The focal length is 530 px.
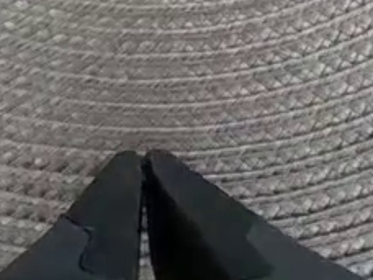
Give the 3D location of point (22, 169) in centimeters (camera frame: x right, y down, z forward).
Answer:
(-3.4, 0.6, 10.7)

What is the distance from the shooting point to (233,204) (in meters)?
0.086

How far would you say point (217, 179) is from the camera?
113mm

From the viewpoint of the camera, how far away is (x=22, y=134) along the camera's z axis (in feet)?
0.351

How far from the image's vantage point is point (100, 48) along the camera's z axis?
108 mm

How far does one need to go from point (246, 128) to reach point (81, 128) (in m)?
0.034

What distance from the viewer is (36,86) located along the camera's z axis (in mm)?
107

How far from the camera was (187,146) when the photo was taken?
0.112m

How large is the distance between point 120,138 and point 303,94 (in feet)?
0.127

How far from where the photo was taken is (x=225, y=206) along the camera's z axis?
0.084 metres

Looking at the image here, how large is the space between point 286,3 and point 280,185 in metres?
0.038

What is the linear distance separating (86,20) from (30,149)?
1.16 inches

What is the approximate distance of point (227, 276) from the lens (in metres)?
0.065

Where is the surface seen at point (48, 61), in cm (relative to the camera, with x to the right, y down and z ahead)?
(-2.9, -1.6, 10.7)

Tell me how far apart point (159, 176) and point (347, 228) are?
44 mm

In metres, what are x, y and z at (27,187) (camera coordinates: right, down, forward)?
(-0.033, 0.010, 0.108)

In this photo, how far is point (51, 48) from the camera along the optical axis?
106 millimetres
